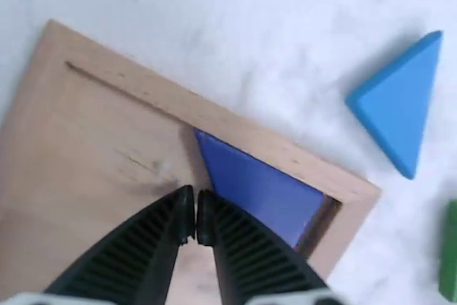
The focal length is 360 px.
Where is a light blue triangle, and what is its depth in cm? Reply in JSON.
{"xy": [399, 108], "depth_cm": 11.2}
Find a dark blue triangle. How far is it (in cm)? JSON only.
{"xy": [259, 187], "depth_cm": 12.1}
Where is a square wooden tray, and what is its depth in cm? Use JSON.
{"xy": [98, 120], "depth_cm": 11.9}
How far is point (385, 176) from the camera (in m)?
0.125
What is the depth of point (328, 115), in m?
0.121
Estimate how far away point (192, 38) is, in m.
0.116
